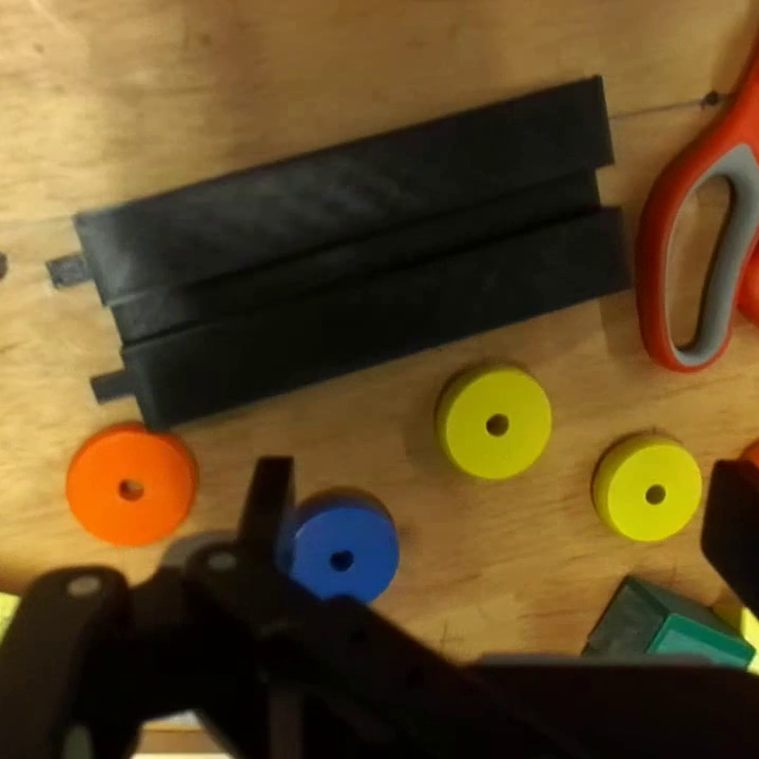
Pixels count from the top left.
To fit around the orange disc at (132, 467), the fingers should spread 3.6 centimeters.
